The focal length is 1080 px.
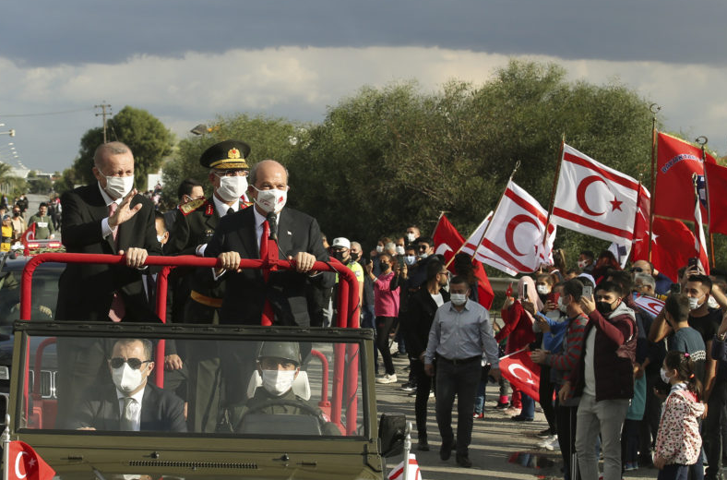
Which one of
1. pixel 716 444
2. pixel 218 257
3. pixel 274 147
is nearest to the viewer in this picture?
pixel 218 257

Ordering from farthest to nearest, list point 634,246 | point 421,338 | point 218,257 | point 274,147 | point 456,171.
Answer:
point 274,147
point 456,171
point 634,246
point 421,338
point 218,257

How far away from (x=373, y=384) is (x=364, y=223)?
38545mm

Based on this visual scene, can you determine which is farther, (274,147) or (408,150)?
(274,147)

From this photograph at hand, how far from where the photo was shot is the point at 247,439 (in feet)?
15.9

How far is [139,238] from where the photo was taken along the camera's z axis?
6.16 metres

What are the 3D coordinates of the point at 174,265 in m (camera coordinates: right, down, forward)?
(-1.00, 0.13, 5.69)

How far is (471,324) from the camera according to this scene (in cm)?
1113

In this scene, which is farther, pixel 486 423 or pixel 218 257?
pixel 486 423

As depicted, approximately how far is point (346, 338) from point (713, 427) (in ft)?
18.7

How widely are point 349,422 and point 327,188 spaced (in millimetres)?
41923

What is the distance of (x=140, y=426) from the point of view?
489 centimetres

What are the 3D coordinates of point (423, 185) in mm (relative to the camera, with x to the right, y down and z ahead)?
(2138, -1942, 38187)

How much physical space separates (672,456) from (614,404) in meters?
0.86

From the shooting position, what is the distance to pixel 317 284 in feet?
19.4

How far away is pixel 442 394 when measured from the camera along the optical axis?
36.6ft

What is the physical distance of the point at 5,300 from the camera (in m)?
9.62

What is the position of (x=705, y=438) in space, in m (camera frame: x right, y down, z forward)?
(3.09, 1.79, 9.72)

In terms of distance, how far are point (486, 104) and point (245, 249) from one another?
1331 inches

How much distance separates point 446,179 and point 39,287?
28.7 m

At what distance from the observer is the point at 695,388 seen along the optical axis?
8.20m

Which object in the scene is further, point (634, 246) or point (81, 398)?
point (634, 246)

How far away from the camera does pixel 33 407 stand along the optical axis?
4.84m
